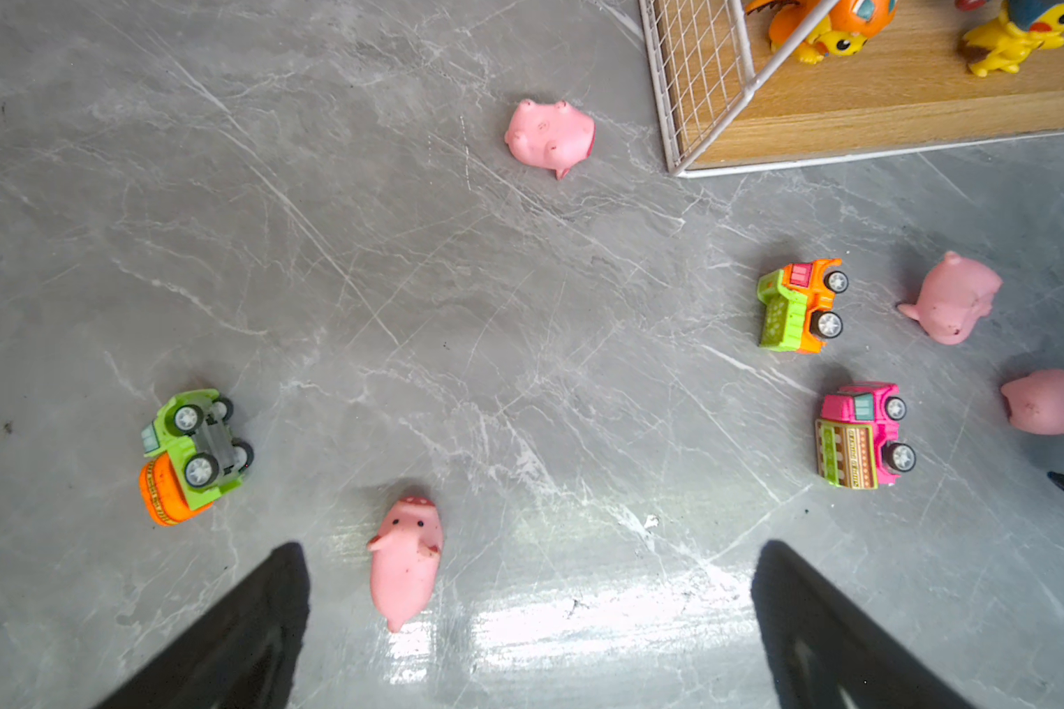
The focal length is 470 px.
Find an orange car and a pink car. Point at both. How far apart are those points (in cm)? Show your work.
Orange car: pixel (800, 290), depth ≈ 24.1 cm
Pink car: pixel (866, 456), depth ≈ 23.1 cm
Difference across the image ≈ 8.1 cm
Depth difference = 24.1 - 23.1 = 1.0 cm
Straight-line distance = sqrt(difference across the image^2 + depth difference^2) = sqrt(8.1^2 + 1.0^2) = 8.2 cm
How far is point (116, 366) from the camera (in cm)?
23.1
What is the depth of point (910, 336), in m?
0.27
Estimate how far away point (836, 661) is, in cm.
7.1
